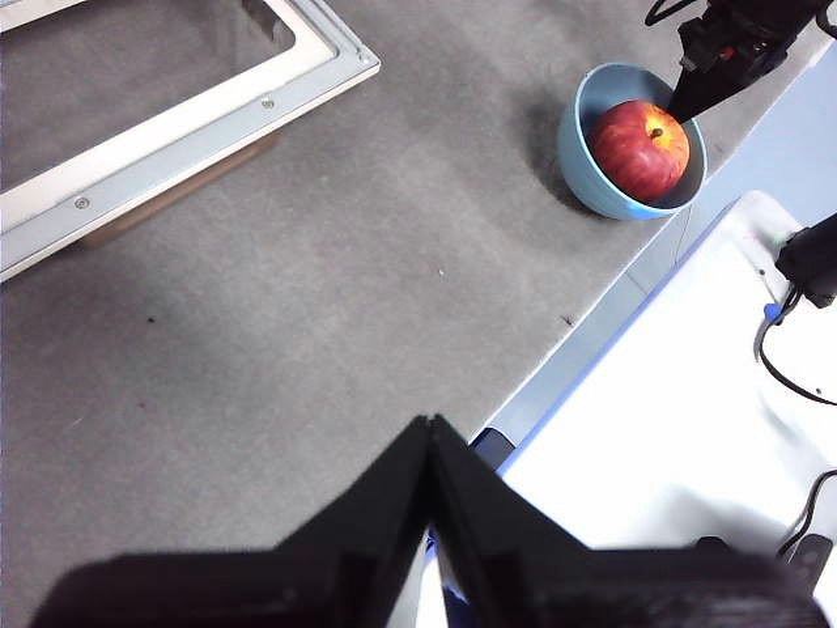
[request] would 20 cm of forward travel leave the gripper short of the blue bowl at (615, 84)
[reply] Yes
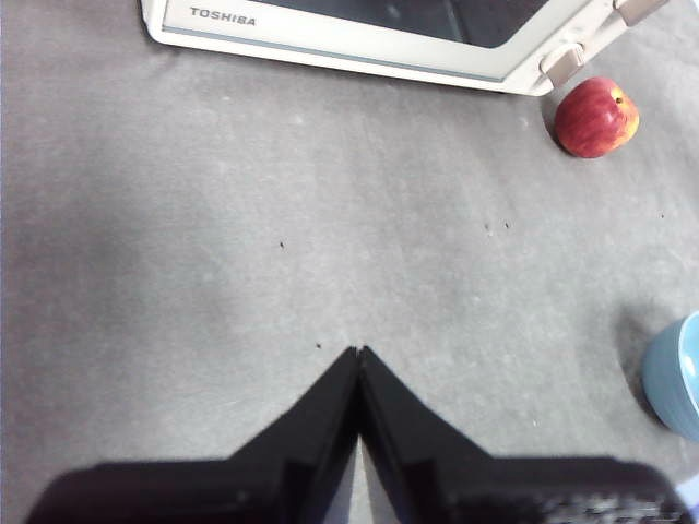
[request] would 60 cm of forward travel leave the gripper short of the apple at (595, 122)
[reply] No
